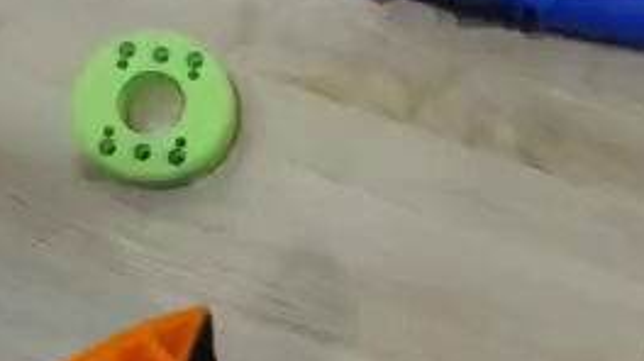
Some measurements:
distance camera to the green disc: 19.5 inches
object width the green disc: 3.5 inches
